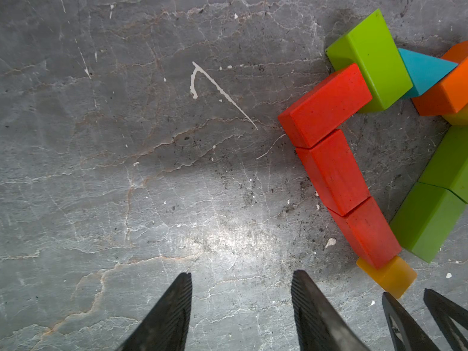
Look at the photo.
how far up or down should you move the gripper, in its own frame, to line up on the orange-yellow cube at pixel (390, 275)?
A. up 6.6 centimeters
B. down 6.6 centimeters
B. down 6.6 centimeters
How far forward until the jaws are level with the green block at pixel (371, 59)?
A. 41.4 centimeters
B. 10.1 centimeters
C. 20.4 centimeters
B. 10.1 centimeters
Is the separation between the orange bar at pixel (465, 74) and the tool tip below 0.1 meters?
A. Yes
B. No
B. No
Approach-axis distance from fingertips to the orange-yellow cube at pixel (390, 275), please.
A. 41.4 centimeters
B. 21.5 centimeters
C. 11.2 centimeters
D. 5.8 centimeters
D. 5.8 centimeters
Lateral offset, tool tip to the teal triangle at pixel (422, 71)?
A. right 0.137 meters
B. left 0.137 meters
A. right 0.137 meters
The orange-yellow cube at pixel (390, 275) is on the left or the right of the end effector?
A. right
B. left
A. right
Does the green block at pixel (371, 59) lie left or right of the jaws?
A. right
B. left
A. right
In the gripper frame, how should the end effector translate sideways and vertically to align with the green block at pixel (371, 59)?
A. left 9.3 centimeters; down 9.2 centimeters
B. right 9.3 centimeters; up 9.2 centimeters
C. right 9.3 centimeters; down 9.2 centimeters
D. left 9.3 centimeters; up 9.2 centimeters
B. right 9.3 centimeters; up 9.2 centimeters
